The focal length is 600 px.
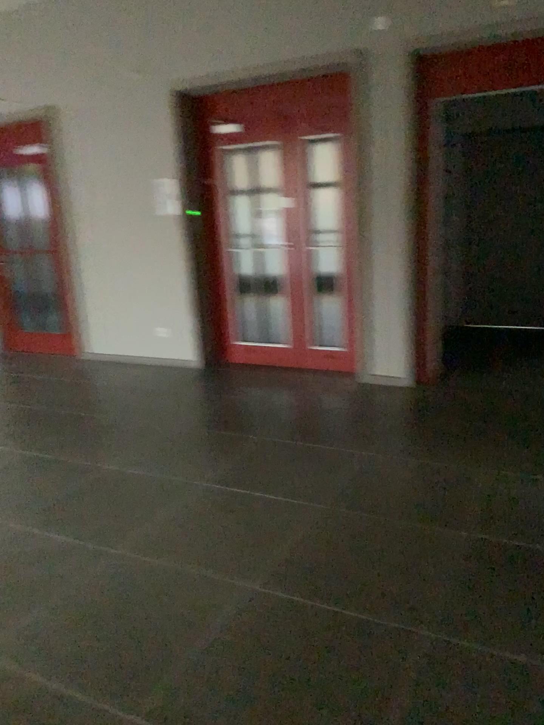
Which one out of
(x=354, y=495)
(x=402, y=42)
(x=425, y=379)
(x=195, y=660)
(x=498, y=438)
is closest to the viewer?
(x=195, y=660)

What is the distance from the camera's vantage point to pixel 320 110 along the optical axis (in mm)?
4766

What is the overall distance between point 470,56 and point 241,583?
373cm

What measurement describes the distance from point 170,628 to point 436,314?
135 inches

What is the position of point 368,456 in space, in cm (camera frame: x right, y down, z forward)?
(56, 58, 346)

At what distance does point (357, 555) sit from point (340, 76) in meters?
3.63

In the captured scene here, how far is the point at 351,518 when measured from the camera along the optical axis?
2.79 metres

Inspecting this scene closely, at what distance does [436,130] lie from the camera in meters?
4.40

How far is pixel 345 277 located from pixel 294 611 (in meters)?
3.14

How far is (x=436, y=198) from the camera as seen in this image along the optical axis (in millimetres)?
4520

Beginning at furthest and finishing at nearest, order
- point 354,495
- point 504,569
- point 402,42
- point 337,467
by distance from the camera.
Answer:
point 402,42
point 337,467
point 354,495
point 504,569

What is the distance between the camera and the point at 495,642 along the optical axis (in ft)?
6.43

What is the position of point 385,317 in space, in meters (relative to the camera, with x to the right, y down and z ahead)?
(0.90, -0.29, 4.72)

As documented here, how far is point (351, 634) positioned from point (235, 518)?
95cm

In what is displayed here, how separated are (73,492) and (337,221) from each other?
9.61 ft

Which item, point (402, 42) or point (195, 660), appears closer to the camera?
point (195, 660)

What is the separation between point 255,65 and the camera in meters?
4.73

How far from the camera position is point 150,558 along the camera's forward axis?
2.57 m

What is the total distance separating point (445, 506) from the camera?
283cm

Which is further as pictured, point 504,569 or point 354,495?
point 354,495

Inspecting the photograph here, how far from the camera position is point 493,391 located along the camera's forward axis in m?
4.44

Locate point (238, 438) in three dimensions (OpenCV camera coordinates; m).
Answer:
(-0.21, 0.54, 3.83)
